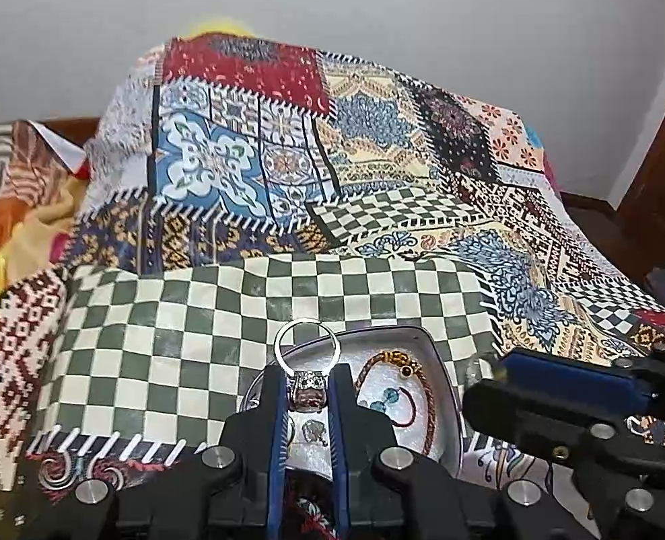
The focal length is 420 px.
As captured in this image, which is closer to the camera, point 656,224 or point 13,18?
point 13,18

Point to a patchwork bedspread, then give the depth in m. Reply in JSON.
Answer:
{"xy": [308, 163], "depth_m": 0.482}

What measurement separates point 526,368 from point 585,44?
1827 mm

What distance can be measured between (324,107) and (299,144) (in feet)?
0.312

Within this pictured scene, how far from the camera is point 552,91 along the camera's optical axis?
4.799 feet

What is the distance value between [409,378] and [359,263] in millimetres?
82

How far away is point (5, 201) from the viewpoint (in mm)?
527

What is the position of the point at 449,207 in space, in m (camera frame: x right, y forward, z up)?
(0.125, 0.426, 0.066)

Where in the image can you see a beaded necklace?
(392, 378)

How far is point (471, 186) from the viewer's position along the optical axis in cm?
57.2

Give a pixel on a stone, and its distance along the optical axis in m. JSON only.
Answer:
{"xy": [309, 397], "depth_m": 0.128}

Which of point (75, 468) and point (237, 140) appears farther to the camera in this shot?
point (237, 140)

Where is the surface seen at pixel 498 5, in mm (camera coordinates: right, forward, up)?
(605, 1171, 939)

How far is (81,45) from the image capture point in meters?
0.975

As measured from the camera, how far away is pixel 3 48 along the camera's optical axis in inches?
34.06

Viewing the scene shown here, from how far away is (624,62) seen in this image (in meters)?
1.379

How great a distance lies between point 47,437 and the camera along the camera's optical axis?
14.4 cm

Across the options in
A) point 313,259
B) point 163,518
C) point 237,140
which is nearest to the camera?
point 163,518

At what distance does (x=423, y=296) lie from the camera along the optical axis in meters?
0.241

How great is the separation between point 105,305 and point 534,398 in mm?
200

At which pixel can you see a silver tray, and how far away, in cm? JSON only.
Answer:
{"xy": [435, 371], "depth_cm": 19.5}
